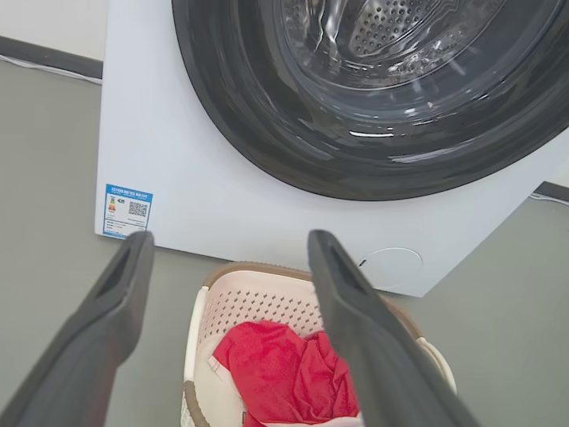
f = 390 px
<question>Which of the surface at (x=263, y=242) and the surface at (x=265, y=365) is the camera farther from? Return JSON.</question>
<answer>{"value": "surface at (x=263, y=242)"}</answer>
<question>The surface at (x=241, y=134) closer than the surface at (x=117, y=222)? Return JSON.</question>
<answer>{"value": true}</answer>
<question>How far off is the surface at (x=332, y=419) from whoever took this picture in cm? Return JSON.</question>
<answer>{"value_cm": 48.0}</answer>
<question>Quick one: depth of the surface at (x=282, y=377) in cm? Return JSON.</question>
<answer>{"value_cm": 53.7}</answer>
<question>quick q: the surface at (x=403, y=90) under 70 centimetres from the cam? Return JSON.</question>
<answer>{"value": true}</answer>
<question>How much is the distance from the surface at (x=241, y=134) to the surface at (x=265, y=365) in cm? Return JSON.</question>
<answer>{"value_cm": 31.7}</answer>
